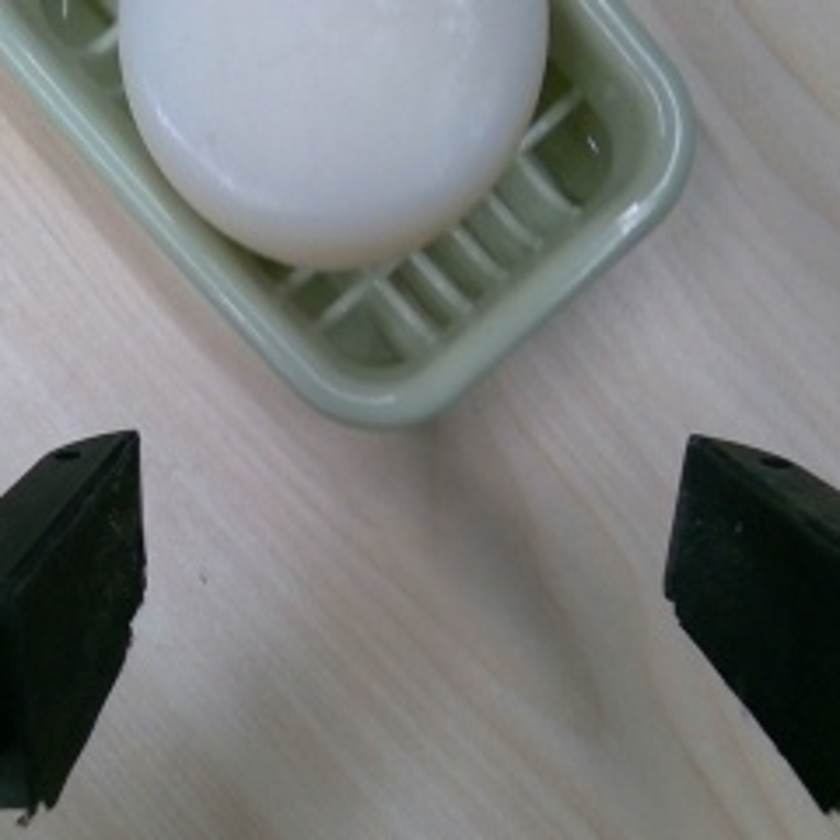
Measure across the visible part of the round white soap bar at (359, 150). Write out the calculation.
Real size ≈ 5.7 cm
Edge pixels: (148, 150), (526, 150)
Size in the image = 526 − 148 = 378 px
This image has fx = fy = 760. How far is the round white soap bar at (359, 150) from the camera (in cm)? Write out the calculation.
Depth = focal length × real size ÷ size in the image = 760 × 5.7 ÷ 378 = 11.5 cm
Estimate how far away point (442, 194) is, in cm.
11.2
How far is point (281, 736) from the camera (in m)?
0.174
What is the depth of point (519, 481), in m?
0.166
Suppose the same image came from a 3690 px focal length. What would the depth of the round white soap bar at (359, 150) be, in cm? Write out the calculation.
Depth = focal length × real size ÷ size in the image = 3690 × 5.7 ÷ 378 = 55.6 cm
